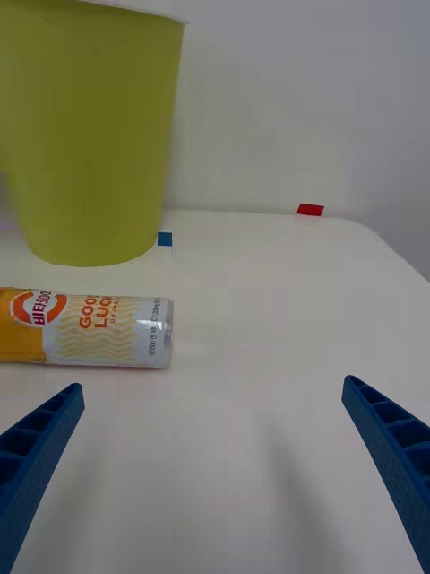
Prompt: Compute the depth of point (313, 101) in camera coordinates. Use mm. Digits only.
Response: 478

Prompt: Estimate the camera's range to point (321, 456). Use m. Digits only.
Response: 0.233

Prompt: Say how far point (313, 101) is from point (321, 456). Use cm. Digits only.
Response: 44.6

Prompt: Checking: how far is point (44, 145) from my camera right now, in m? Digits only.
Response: 0.300

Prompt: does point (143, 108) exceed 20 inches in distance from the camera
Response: no

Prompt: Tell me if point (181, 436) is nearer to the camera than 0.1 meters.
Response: no

